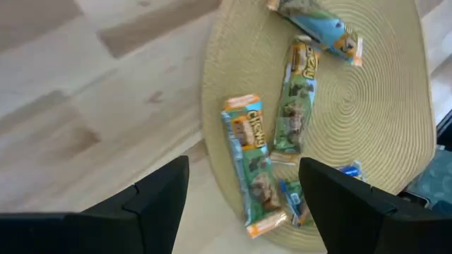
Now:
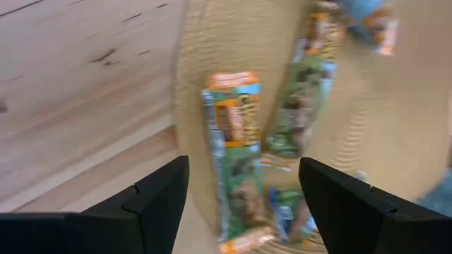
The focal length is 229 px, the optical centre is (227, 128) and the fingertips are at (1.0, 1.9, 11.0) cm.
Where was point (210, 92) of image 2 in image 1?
[227, 112]
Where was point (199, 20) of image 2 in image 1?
[214, 64]
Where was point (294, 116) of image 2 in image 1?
[290, 122]
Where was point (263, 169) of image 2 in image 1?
[273, 164]
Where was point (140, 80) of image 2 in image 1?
[178, 110]
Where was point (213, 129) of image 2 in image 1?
[232, 138]
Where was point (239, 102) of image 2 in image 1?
[248, 117]
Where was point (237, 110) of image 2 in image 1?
[248, 123]
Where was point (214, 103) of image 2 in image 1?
[230, 119]
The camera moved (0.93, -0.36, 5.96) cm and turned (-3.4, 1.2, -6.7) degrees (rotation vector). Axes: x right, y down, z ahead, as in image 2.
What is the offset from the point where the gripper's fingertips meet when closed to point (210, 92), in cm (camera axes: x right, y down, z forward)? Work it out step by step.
In image 1: (227, 112)
Lens distortion: small
With the camera's turn undone = (227, 112) rotated by (3.4, -1.2, 6.7) degrees = (225, 98)
Disparity in x = 225 − 210 = 15 px
Pixels from centre = 225 − 227 = -2 px
Depth = (focal length × move right − pixels from centre × move ahead) ÷ disparity = (229 × 0.93 − (-2) × 5.96) ÷ 15 = (212.97 − (-11.92)) ÷ 15 = 224.89 ÷ 15 = 15.0 cm
Right of the camera = (x − centre x) × depth ÷ focal length = (210 − 227) × 15.0 ÷ 229 = -1.1 cm
Down from the camera = (y − centre y) × depth ÷ focal length = (92 − 128) × 15.0 ÷ 229 = -2.4 cm
Offset = (right, down, depth) − fingertips = (-1.1, -2.4, 15.0) − (1.0, 1.9, 11.0) = (-2.1, -4.3, 4.0) cm
Between the fingers? no
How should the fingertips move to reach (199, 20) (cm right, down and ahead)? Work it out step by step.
In image 1: (214, 64)
Lens distortion: small
With the camera's turn undone = (214, 64) rotated by (3.4, -1.2, 6.7) degrees = (217, 48)
Disparity in y = 48 − 20 = 28 px
Pixels from centre = 48 − 128 = -80 px
Depth = (focal length × move down − pixels from centre × move ahead) ÷ disparity = (229 × (-0.36) − (-80) × 5.96) ÷ 28 = (-82.44 − (-476.8)) ÷ 28 = 394.36 ÷ 28 = 14.1 cm
Right of the camera = (x − centre x) × depth ÷ focal length = (199 − 227) × 14.1 ÷ 229 = -1.7 cm
Down from the camera = (y − centre y) × depth ÷ focal length = (20 − 128) × 14.1 ÷ 229 = -6.6 cm
Offset = (right, down, depth) − fingertips = (-1.7, -6.6, 14.1) − (1.0, 1.9, 11.0) = (-2.7, -8.5, 3.1) cm
Between the fingers? no
